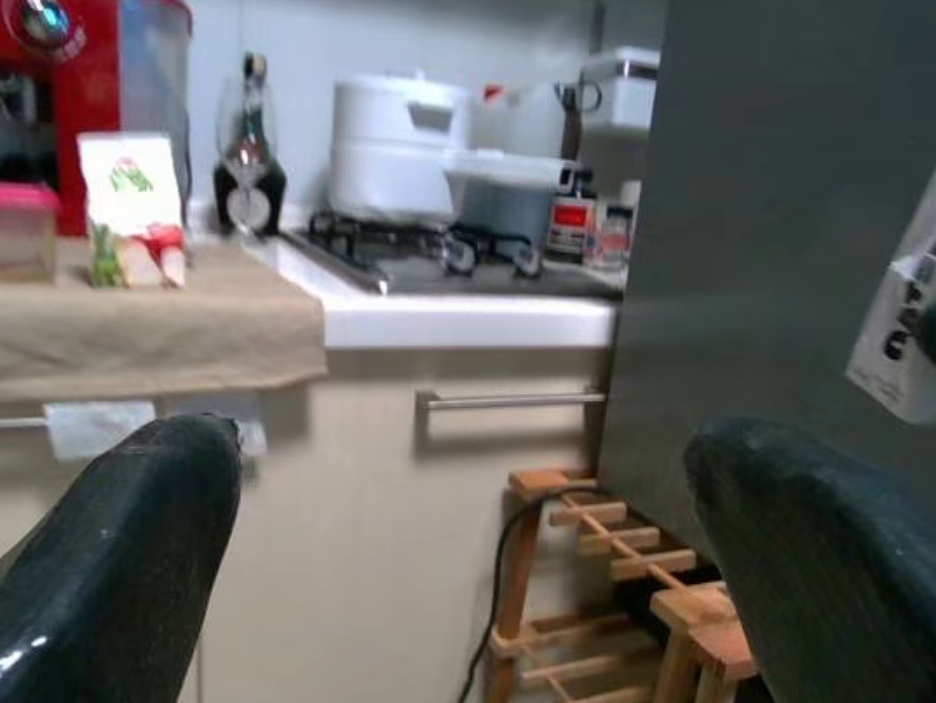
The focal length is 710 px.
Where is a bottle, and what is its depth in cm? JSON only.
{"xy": [251, 180], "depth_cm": 90.9}
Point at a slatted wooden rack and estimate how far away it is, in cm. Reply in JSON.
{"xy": [708, 642], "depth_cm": 46.5}
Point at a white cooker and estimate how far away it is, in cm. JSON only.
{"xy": [405, 163], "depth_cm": 87.7}
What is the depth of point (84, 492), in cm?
7.1
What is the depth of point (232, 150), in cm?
91.2
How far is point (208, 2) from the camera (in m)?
0.960
